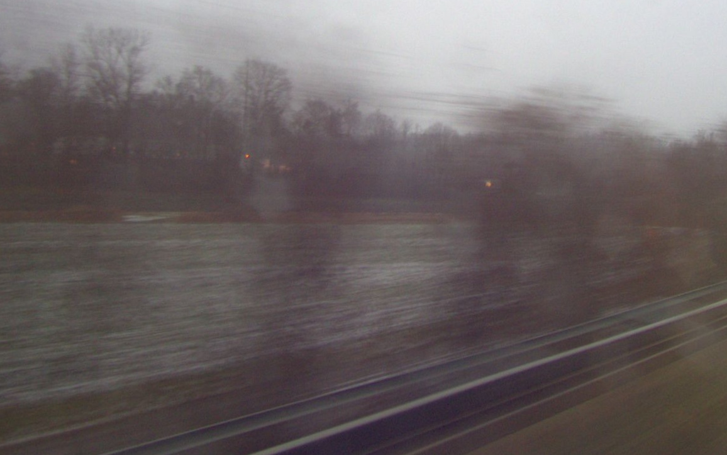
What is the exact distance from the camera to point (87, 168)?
4.60 meters

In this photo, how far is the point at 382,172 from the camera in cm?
766

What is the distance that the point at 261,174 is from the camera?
537cm

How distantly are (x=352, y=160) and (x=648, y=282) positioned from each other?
6.13 m

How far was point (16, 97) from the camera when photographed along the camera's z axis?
385 cm

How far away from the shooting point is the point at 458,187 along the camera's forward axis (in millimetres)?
7600

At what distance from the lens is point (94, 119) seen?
13.7 ft

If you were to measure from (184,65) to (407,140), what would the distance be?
2.77 m

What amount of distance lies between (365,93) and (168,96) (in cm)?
223

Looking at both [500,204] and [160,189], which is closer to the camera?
[160,189]

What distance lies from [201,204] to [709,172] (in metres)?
10.9

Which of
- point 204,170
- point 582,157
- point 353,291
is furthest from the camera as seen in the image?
point 353,291

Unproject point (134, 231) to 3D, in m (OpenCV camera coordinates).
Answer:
(-1.71, 0.03, 4.75)

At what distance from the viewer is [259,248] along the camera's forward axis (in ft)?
18.8

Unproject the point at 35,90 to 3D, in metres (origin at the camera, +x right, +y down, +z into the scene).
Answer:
(-2.04, -0.83, 3.90)

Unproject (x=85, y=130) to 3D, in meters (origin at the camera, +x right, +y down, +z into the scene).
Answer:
(-1.95, -0.66, 4.42)

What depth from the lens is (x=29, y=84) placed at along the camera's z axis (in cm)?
406

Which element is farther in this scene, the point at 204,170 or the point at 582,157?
the point at 582,157

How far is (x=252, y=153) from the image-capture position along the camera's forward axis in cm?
567

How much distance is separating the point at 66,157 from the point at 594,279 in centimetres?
688

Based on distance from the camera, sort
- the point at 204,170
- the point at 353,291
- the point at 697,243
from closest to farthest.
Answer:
1. the point at 204,170
2. the point at 697,243
3. the point at 353,291

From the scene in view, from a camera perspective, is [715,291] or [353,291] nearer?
[715,291]

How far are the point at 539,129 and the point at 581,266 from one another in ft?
6.07
